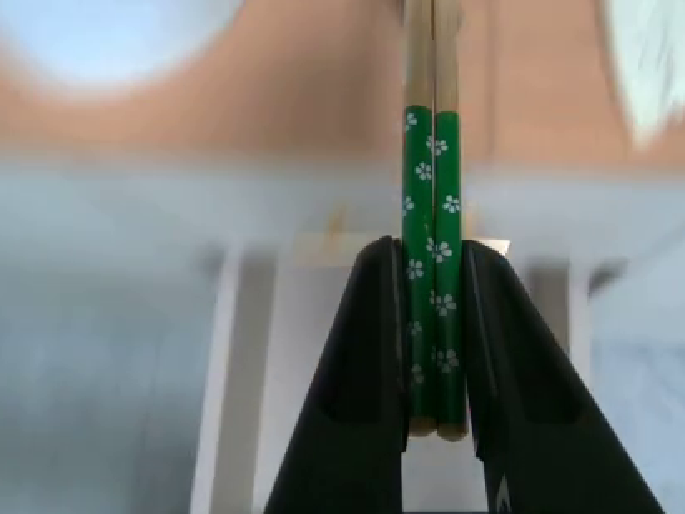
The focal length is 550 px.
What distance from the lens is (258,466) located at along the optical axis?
615 mm

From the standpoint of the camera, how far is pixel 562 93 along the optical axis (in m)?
0.275

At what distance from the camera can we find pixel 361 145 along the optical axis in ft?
0.911

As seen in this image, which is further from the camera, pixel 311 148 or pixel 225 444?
pixel 225 444

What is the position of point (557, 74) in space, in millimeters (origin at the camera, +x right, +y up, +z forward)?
(113, 96, 279)

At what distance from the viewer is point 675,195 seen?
1.059 ft

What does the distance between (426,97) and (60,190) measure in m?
0.330

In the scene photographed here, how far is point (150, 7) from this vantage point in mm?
248

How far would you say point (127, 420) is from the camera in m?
1.023

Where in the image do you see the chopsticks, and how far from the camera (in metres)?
(421, 74), 0.144 metres

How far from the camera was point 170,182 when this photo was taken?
36.1cm

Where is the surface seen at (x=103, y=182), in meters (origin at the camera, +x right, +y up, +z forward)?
(-0.156, 0.049, 0.373)

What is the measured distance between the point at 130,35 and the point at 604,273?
17.41 inches

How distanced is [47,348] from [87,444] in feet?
0.655

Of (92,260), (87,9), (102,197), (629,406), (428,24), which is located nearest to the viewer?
(428,24)

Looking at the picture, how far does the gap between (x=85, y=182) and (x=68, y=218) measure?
0.096 meters

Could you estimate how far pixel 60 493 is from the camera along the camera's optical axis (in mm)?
1011

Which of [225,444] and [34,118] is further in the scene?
[225,444]
